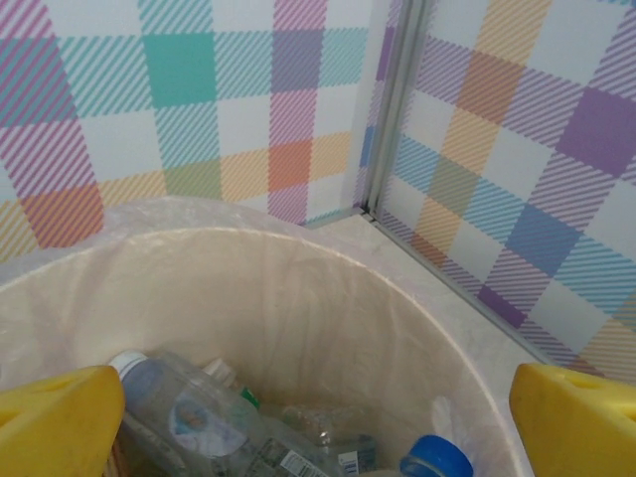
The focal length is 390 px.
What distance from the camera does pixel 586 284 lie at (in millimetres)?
557

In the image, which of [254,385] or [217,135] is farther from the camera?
[217,135]

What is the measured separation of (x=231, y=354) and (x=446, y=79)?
56.7 cm

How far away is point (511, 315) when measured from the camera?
0.673m

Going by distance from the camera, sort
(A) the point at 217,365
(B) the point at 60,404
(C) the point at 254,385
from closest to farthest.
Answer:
(B) the point at 60,404, (A) the point at 217,365, (C) the point at 254,385

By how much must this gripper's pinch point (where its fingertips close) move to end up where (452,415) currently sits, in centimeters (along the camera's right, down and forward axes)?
(7.0, 5.4, 10.3)

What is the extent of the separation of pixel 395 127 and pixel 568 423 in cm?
72.2

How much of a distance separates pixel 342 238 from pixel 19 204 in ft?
1.632

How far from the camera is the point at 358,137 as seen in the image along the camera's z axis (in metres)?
0.754

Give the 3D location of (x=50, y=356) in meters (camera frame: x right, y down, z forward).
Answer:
(-0.155, 0.069, 0.229)

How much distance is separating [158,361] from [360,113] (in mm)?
587

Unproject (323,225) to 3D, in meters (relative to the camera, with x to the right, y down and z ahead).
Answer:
(0.023, -0.030, 0.792)

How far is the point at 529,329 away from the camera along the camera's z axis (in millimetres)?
651

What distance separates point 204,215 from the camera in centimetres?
24.8

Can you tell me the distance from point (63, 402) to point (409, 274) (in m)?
0.651

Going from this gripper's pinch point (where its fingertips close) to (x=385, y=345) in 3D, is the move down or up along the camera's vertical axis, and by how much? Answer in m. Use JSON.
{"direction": "down", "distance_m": 0.031}

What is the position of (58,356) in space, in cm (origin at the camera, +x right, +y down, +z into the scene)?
(-15.3, 7.0, 23.3)

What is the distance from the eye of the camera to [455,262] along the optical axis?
2.440 feet

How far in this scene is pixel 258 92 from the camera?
57.8 centimetres

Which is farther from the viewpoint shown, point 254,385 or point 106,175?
point 106,175

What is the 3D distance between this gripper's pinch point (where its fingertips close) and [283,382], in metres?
0.254

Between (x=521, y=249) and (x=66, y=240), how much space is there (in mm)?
682

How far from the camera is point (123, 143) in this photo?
1.661ft

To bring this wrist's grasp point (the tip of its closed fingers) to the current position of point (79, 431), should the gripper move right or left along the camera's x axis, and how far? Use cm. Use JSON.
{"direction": "left", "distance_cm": 4.7}

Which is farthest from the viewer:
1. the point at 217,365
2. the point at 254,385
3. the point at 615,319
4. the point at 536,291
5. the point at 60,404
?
the point at 536,291

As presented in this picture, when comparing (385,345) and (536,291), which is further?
(536,291)

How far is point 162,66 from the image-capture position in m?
0.480
